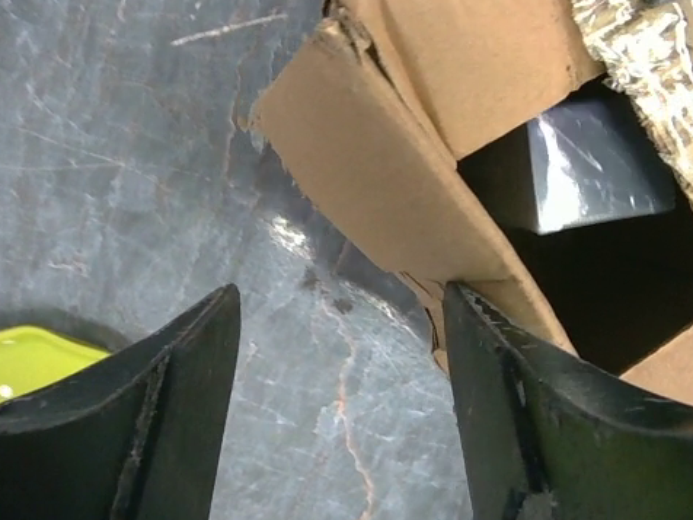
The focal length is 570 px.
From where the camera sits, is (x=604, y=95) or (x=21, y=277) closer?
(x=604, y=95)

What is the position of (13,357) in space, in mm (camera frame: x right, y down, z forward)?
(-200, 59, 345)

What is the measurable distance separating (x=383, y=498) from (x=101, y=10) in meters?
0.35

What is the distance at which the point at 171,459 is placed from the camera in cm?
10.1

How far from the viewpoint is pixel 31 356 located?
0.34 m

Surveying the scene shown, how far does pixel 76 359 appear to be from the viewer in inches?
13.54

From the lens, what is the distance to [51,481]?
6.2 centimetres

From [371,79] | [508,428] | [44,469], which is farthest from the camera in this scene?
[371,79]

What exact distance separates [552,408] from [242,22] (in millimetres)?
300

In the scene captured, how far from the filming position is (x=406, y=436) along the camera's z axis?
0.38 m

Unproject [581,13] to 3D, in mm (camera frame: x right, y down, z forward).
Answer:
(52, -54, 122)

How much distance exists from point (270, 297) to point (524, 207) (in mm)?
242

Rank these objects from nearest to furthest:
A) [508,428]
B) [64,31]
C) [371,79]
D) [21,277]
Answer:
[508,428]
[371,79]
[64,31]
[21,277]

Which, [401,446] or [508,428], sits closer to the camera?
[508,428]

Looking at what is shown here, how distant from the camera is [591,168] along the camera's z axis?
12.8 centimetres

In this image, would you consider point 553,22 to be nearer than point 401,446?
Yes

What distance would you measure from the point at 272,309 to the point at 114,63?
0.17 metres

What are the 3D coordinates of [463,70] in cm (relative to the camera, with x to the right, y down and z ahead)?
(2.6, -4.1, 12.2)

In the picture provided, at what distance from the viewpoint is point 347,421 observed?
0.37 m

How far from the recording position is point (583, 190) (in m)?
0.13

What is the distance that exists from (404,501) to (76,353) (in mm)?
228

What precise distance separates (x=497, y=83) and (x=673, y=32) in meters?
0.04

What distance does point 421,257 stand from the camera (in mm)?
139
